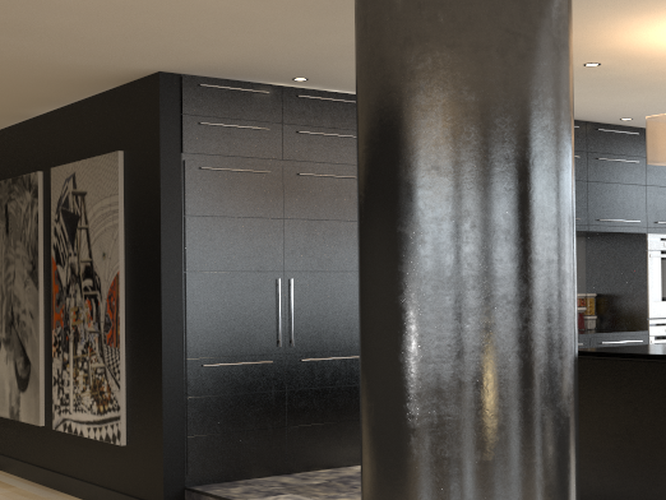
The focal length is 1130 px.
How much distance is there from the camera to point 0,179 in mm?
9151

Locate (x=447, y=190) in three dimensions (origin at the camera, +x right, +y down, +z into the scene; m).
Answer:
(0.44, -0.23, 4.33)

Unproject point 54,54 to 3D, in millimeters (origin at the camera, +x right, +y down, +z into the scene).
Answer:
(-1549, -1089, 6353)

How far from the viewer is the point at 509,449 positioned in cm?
428

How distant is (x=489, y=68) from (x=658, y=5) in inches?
57.5

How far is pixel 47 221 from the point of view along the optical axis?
27.2ft

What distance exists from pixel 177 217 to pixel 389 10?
277 cm

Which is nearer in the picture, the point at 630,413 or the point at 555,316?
the point at 555,316

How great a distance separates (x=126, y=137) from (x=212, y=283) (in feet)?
3.63

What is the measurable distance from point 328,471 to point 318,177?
6.31 ft

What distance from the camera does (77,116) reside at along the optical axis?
25.8ft

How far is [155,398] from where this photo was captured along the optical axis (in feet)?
22.4

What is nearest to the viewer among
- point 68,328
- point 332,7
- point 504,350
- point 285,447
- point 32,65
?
point 504,350

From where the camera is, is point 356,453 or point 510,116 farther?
point 356,453

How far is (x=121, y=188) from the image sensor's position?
7.23 metres

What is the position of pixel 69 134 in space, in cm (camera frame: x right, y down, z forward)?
(-184, -81, 798)

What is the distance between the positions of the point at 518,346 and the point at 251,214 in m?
3.15

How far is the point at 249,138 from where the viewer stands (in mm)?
7149

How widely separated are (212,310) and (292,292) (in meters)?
0.58

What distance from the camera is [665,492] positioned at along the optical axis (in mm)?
5359

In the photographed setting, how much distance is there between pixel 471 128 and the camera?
4.33 metres

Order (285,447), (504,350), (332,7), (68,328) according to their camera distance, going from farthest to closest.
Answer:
(68,328) > (285,447) > (332,7) > (504,350)

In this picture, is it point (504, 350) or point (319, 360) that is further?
point (319, 360)
